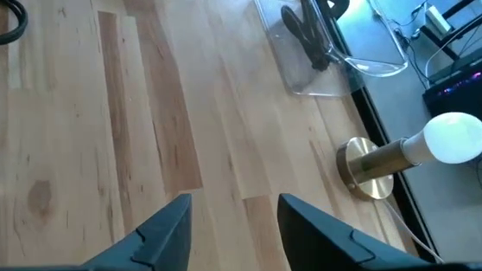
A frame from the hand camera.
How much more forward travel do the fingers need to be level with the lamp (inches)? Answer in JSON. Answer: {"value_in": 7.9}
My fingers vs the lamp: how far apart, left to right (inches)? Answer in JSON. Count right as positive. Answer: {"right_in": 9.9}
